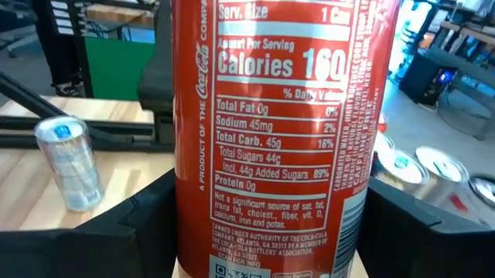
How long is the white black-rimmed can at pixel (60,131) at its longest point? A rough figure will do. 14 centimetres
Guess how far the white black-rimmed can at pixel (60,131) is from the lens. A rough figure will do. 30 centimetres
